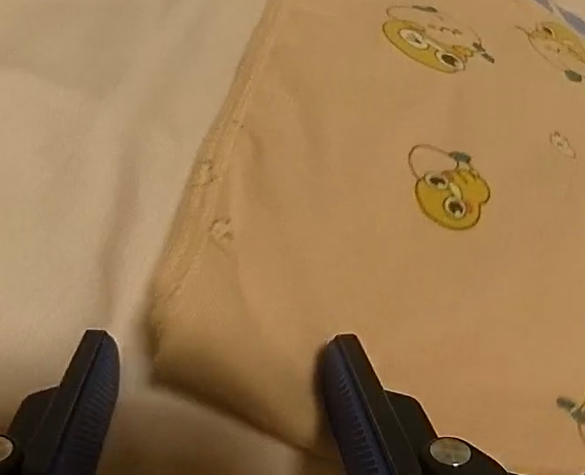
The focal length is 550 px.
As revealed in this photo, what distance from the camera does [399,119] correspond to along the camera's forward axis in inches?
6.46

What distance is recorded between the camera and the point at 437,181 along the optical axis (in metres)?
0.15

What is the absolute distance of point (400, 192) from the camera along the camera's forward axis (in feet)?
0.48

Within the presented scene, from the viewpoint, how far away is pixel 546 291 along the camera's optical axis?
144 mm

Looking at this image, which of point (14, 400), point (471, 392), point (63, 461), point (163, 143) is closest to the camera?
point (63, 461)

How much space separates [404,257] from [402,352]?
0.03 meters

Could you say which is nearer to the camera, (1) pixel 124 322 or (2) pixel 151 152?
(1) pixel 124 322

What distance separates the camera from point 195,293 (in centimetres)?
11.5

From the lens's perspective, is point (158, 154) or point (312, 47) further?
point (312, 47)

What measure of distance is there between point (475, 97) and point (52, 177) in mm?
142

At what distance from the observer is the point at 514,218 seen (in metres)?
0.15

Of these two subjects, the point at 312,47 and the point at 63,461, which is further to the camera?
the point at 312,47

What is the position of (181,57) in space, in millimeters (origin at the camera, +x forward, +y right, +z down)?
(163, -35, -58)

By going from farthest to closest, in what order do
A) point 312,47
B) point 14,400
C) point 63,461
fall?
1. point 312,47
2. point 14,400
3. point 63,461

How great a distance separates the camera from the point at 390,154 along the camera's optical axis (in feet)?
0.51

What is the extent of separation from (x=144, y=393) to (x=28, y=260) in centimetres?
4.1

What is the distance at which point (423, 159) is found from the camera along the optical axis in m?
0.16

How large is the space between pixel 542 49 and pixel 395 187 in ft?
0.43

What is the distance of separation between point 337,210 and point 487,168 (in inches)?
2.28

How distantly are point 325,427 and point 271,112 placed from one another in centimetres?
8.8

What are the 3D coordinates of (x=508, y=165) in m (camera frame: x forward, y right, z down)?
(0.166, 0.071, -0.023)

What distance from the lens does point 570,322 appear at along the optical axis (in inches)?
5.54

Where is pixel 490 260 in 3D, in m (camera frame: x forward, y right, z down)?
(0.144, 0.056, 0.007)
